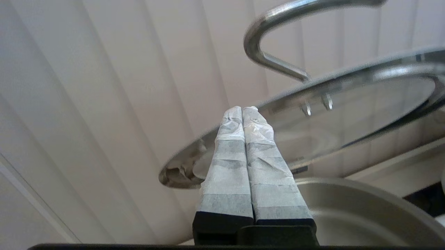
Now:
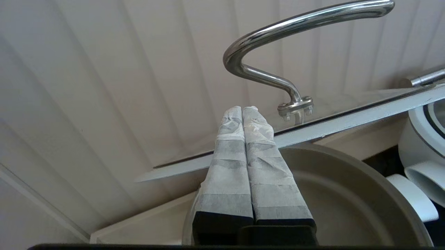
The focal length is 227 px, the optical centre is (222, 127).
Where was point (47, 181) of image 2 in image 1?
[73, 207]
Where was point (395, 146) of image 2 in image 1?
[438, 182]
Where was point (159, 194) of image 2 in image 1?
[180, 228]
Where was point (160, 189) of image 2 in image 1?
[182, 221]
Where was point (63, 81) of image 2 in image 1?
[101, 109]
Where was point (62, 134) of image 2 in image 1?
[93, 160]
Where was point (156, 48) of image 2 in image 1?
[187, 80]
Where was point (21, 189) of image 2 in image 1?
[49, 214]
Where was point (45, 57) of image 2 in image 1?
[88, 88]
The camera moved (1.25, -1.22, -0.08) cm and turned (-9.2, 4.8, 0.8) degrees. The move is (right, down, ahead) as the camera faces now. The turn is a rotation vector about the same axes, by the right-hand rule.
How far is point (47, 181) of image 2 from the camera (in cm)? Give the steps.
Match in image 1: (73, 207)
Lens distortion: small
With the camera's turn undone = (73, 207) rotated by (9.2, -4.8, -0.8) degrees = (53, 174)
Disparity in y = 174 - 181 = -7 px, too small to triangulate
Depth ≈ 40.9 cm
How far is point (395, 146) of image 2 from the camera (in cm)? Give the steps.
Match in image 1: (438, 182)
Lens distortion: small
With the camera's turn undone = (438, 182) rotated by (9.2, -4.8, -0.8) degrees = (400, 139)
Disparity in y = 139 - 146 = -7 px, too small to triangulate
Depth ≈ 51.5 cm
